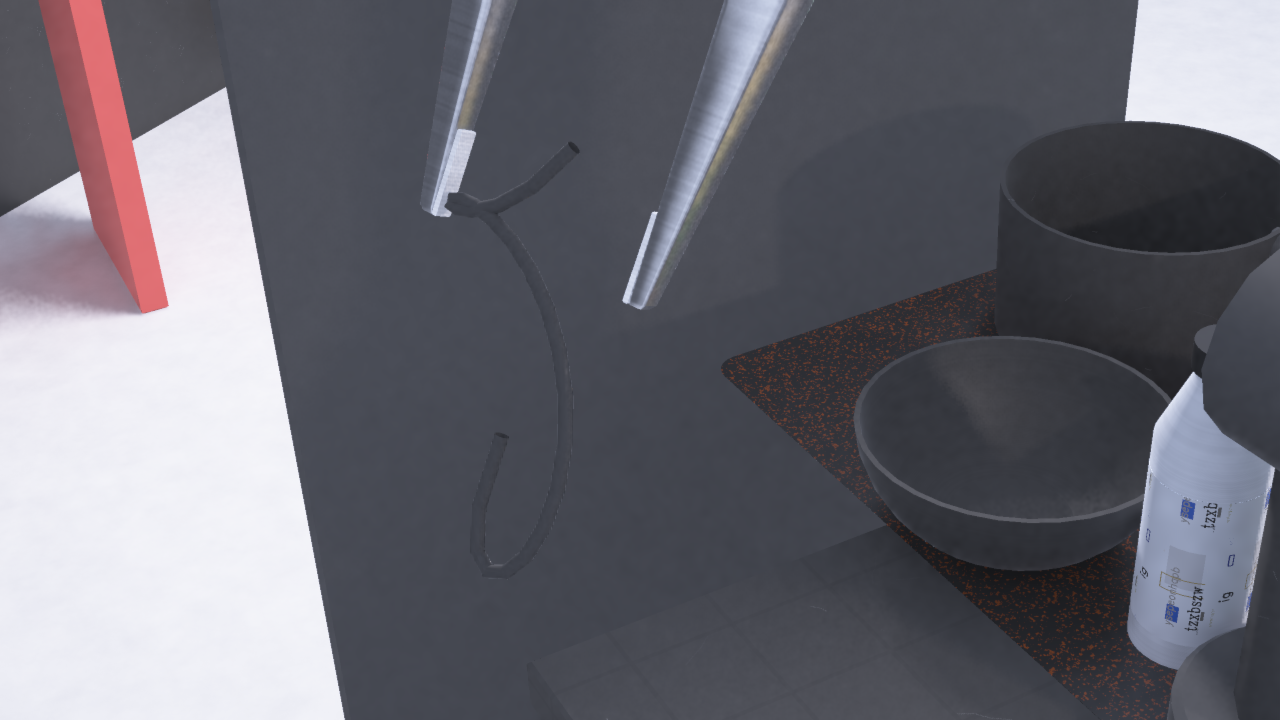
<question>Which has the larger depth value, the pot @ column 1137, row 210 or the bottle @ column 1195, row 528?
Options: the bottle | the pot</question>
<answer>the pot</answer>
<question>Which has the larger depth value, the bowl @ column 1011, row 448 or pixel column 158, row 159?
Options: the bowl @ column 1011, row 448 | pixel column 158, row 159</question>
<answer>pixel column 158, row 159</answer>
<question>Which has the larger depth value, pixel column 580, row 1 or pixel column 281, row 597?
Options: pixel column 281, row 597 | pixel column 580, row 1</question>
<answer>pixel column 281, row 597</answer>
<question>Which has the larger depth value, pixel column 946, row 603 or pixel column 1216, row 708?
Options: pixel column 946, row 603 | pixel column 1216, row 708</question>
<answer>pixel column 946, row 603</answer>
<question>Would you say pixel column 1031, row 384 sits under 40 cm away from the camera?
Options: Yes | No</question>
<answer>No</answer>
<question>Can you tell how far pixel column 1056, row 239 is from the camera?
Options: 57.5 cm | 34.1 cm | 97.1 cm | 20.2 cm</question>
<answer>97.1 cm</answer>
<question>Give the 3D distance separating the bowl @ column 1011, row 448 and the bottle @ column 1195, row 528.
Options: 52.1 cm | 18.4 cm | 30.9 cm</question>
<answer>18.4 cm</answer>
